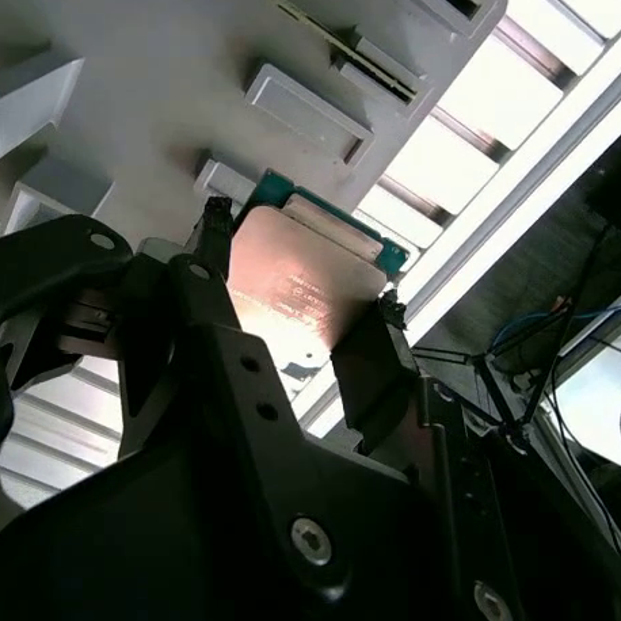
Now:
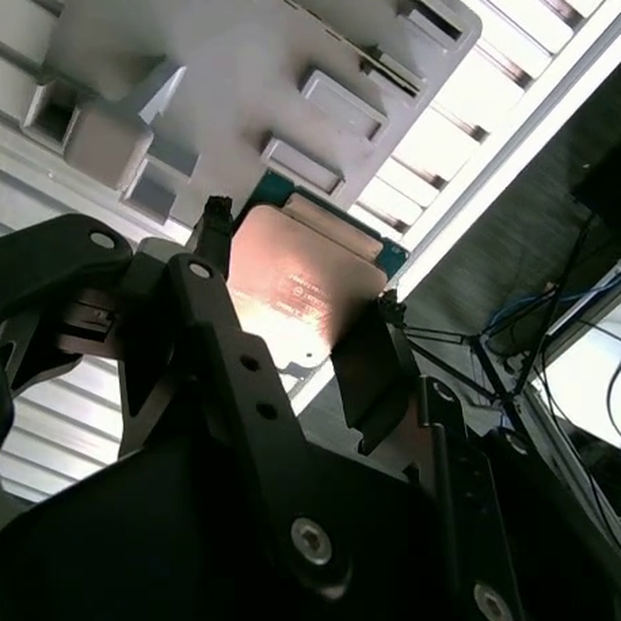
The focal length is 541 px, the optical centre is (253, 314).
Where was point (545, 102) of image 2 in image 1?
[591, 109]
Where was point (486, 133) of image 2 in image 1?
[507, 152]
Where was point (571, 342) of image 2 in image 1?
[583, 361]
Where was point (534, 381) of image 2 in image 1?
[543, 403]
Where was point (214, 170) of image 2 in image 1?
[134, 200]
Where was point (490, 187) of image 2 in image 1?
[512, 224]
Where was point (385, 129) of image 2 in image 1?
[368, 147]
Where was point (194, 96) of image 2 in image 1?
[99, 102]
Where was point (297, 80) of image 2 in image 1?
[241, 79]
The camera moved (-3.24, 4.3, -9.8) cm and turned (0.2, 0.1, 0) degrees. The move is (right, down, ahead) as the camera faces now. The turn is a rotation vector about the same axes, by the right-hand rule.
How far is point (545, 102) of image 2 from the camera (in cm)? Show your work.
Same point in image 1: (591, 109)
Lens distortion: small
With the camera's turn undone = (591, 109) rotated by (-0.2, -0.1, 0) degrees = (589, 111)
Shift in x = 589 - 545 = 44 px
Pixels from centre = 589 - 253 = 336 px
Depth = (focal length * move right - pixels from centre * move ahead) / shift = (541 * (-3.24) - 336 * (-9.8)) / 44 = (-1752.84 - (-3292.8)) / 44 = 1539.96 / 44 = 35.0 cm
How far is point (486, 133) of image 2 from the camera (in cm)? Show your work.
Same point in image 1: (507, 152)
Lens distortion: small
With the camera's turn undone = (507, 152) rotated by (-0.2, -0.1, 0) degrees = (506, 154)
Shift in y = 154 - 133 = 21 px
Pixels from centre = 154 - 314 = -160 px
Depth = (focal length * move down - pixels from centre * move ahead) / shift = (541 * 4.3 - (-160) * (-9.8)) / 21 = (2326.3 - 1568) / 21 = 758.3 / 21 = 36.1 cm
